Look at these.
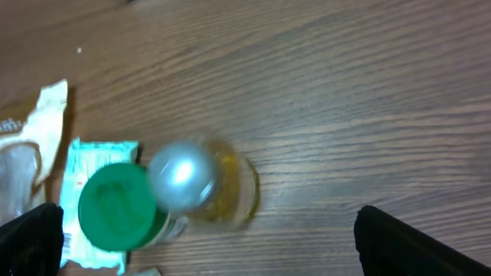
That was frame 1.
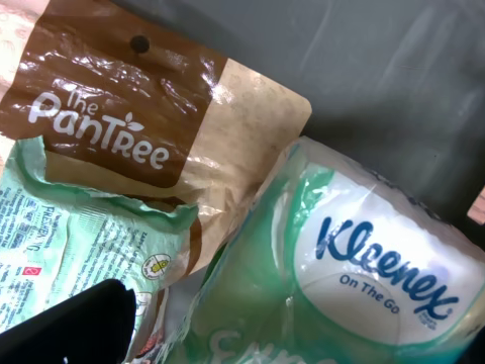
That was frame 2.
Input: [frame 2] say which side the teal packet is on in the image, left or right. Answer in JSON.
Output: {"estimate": "left"}
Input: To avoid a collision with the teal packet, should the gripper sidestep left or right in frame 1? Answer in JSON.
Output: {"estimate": "right"}
